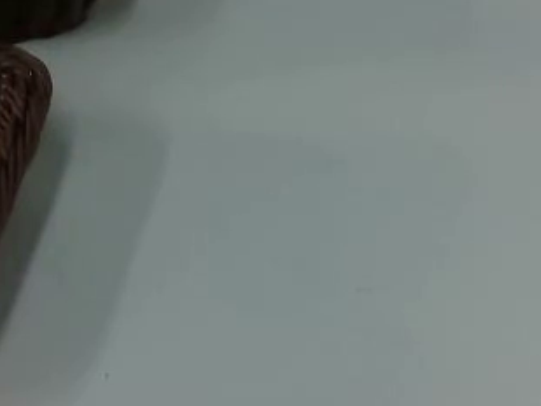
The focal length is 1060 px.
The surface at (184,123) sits 0.58 metres from the camera.
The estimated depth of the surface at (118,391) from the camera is 0.46 metres.
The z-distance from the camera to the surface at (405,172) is 0.55 metres.
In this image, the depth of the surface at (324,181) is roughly 0.54 metres.
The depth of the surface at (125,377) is 0.46 metres.
